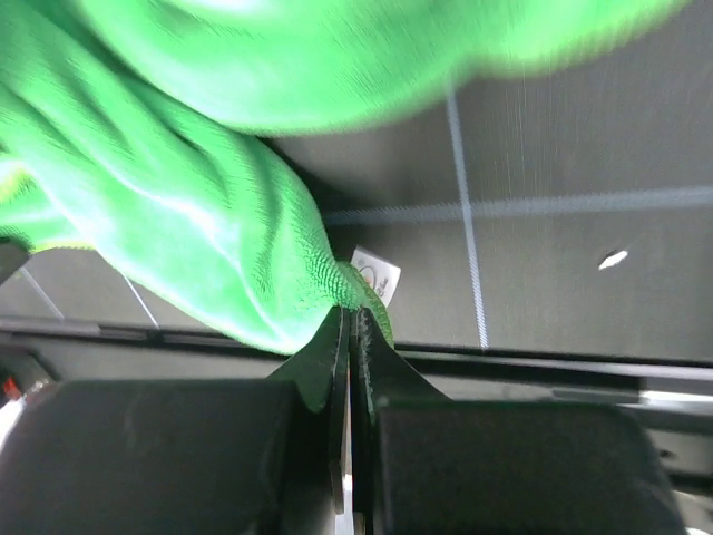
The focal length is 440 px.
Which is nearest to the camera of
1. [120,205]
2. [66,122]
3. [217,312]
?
[66,122]

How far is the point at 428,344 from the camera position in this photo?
0.208m

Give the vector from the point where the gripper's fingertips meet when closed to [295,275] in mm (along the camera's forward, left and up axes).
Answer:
(11, 20, 15)

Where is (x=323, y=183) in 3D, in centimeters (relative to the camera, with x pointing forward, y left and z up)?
(17.6, 1.4, 3.4)

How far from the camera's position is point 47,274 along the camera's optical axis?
11.89 inches

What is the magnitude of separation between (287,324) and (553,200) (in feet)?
0.347

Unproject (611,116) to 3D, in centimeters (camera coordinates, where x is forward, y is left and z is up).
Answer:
(12.6, -7.4, 4.4)

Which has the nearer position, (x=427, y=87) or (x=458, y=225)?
(x=427, y=87)

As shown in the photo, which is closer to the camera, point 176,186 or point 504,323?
point 176,186

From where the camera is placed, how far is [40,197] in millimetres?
179

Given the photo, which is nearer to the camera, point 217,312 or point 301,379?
point 301,379

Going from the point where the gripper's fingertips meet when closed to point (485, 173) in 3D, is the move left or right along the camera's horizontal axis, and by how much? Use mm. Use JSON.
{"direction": "right", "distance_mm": 46}

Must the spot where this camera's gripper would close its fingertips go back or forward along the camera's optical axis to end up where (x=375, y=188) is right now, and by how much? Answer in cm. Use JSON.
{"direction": "forward", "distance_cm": 1.9}

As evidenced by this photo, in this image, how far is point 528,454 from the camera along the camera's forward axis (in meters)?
0.031

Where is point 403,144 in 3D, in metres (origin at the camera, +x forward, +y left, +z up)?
(0.154, -0.016, 0.043)

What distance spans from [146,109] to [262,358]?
15.6cm

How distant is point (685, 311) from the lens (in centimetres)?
15.2

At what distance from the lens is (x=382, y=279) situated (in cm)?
19.4

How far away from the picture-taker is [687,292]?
0.148m

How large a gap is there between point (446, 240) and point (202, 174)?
0.095 meters

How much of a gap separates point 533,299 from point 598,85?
0.082 metres

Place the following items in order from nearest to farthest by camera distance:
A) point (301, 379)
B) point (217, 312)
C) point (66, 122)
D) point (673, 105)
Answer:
point (301, 379) < point (673, 105) < point (66, 122) < point (217, 312)

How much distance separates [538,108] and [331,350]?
0.096 m

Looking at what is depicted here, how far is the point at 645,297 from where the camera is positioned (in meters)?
0.155

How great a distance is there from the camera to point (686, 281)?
0.146 metres

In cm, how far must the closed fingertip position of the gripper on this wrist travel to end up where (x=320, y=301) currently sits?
1.3
